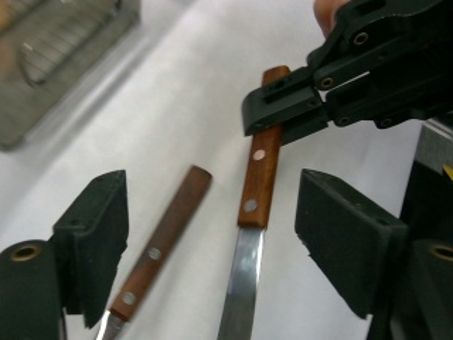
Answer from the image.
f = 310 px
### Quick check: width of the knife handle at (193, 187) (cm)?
1.4 cm

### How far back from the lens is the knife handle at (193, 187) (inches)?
7.5 in

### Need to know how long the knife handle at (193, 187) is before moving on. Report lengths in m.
0.096 m

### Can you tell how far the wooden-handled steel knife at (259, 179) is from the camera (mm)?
150 mm

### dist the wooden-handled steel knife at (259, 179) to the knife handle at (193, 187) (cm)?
5.2 cm

